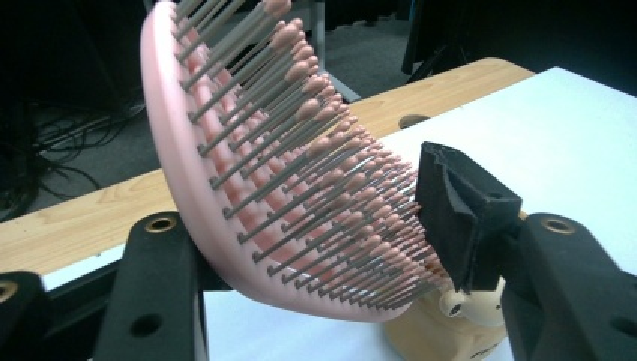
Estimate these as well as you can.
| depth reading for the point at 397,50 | 1996 mm |
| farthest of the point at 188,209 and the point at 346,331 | the point at 346,331 |
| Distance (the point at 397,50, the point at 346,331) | 2053 mm |
